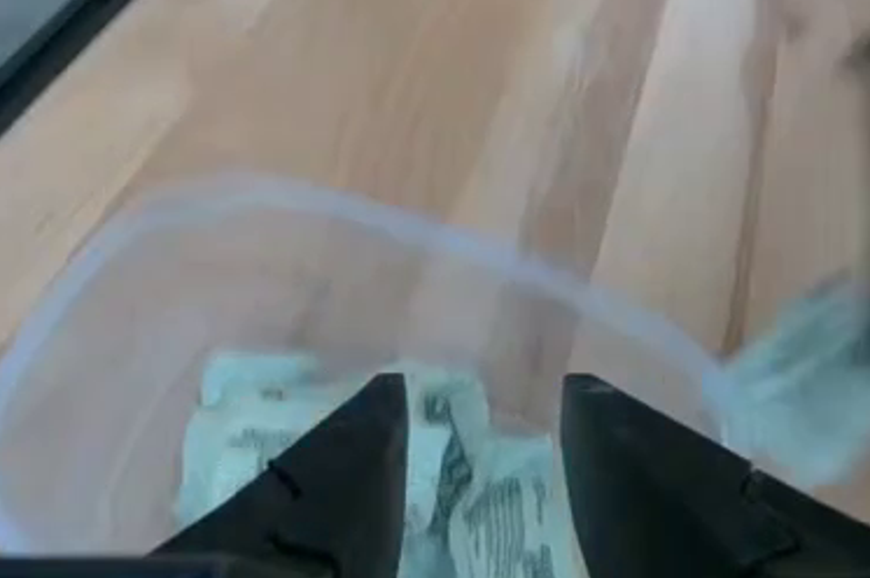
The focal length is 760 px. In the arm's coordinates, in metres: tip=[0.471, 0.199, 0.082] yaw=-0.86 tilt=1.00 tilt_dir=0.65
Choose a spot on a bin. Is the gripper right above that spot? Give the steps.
Bin: at (31, 376)
Spot straight below the gripper: (430, 541)
Error right in the image ≈ -0.097 m
Error up in the image ≈ 0.040 m
Image right, in the arm's axes = (cos(yaw), sin(yaw)) = (cos(-0.86), sin(-0.86)) = (0.652, -0.758)
Image up, in the arm's axes = (-sin(yaw), cos(yaw)) = (0.758, 0.652)
Move = error right * image right + error up * image up = -0.097 * (0.652, -0.758) + 0.040 * (0.758, 0.652) = (-0.033, 0.100) m
Goal = tip + move = (0.471, 0.199) + (-0.033, 0.100) = (0.438, 0.299) m
Distance to move = sqrt((-0.033)^2 + 0.100^2) = 0.105 m
Lined up (within 0.02 m)? 0.105 >= 0.02, so no
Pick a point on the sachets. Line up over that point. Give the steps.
Sachets: at (460, 492)
Spot straight below the gripper: (430, 541)
Error right in the image ≈ 0.007 m
Error up in the image ≈ 0.011 m
Image right, in the arm's axes = (cos(yaw), sin(yaw)) = (cos(-0.86), sin(-0.86)) = (0.652, -0.758)
Image up, in the arm's axes = (-sin(yaw), cos(yaw)) = (0.758, 0.652)
Move = error right * image right + error up * image up = 0.007 * (0.652, -0.758) + 0.011 * (0.758, 0.652) = (0.013, 0.002) m
Goal = tip + move = (0.471, 0.199) + (0.013, 0.002) = (0.484, 0.201) m
Distance to move = sqrt(0.013^2 + 0.002^2) = 0.013 m
Lined up already (within 0.02 m)? 0.013 < 0.02, so yes
